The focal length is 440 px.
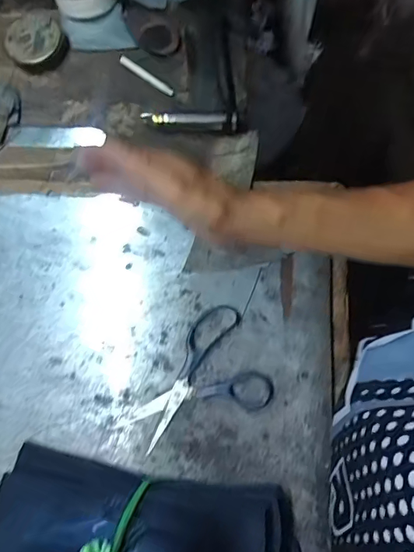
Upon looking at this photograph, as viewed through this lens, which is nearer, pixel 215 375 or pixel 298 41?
pixel 215 375

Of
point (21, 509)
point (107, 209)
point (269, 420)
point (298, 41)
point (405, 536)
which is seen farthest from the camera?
point (298, 41)

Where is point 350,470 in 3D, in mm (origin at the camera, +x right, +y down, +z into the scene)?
(117, 159, 362)

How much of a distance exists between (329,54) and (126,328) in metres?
1.347

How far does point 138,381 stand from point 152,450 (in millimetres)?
74

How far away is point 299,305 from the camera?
1.607 ft

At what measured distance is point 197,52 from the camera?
0.585m

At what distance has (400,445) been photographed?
0.301 metres

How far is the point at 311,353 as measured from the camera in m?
0.481

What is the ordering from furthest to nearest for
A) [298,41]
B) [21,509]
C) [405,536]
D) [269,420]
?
[298,41], [269,420], [21,509], [405,536]

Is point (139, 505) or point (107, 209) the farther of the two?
point (107, 209)

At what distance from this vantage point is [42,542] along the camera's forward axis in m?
0.362

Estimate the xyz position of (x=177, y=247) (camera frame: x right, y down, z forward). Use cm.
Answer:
(-3.5, -3.3, 51.3)

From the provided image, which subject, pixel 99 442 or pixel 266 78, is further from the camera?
pixel 266 78

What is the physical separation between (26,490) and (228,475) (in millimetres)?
199

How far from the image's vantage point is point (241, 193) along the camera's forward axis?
355mm

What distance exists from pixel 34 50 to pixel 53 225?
0.242 meters

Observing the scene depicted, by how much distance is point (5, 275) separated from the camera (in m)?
0.518

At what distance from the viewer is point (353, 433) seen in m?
0.366

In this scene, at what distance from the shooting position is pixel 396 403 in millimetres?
345

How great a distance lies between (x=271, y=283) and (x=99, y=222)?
8.45 inches

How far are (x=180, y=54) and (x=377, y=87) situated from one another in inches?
44.89

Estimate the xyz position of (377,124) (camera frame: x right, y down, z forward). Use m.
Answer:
(0.575, -0.512, 1.491)
